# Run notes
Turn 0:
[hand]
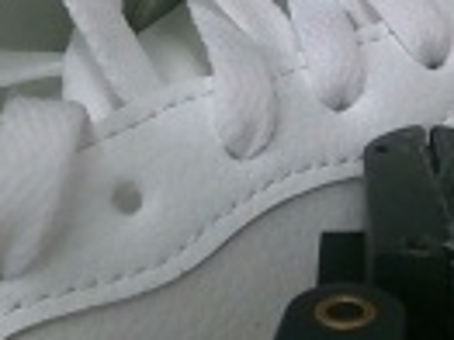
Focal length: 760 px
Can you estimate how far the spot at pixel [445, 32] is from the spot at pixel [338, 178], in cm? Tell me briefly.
roughly 3.3 cm
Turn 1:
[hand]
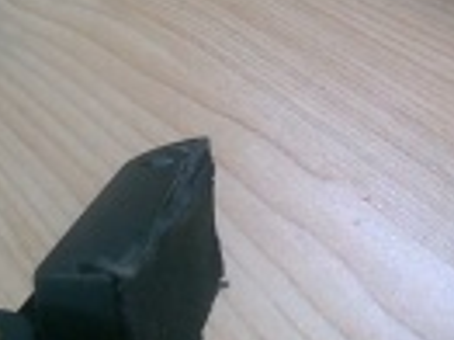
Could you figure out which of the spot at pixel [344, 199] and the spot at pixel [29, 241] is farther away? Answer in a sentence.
The spot at pixel [29, 241] is deeper.
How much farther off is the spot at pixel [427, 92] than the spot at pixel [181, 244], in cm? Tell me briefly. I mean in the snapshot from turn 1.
Estimated 13.4 cm.
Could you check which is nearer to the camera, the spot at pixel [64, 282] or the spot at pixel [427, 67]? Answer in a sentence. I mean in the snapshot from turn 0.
It's the spot at pixel [64, 282].
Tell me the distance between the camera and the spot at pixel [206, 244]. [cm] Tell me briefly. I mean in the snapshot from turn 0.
Maybe 9.2 cm.
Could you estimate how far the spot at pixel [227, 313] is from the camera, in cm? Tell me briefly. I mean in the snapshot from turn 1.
20.4 cm.
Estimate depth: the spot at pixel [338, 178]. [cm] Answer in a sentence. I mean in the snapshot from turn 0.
The depth is 9.7 cm.
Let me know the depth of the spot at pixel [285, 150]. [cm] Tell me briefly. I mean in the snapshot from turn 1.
Somewhere near 22.7 cm.
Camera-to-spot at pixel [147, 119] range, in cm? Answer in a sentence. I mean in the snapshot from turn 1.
The depth is 25.5 cm.
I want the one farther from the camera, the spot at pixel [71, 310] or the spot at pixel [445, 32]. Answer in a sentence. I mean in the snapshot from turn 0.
It would be the spot at pixel [445, 32].
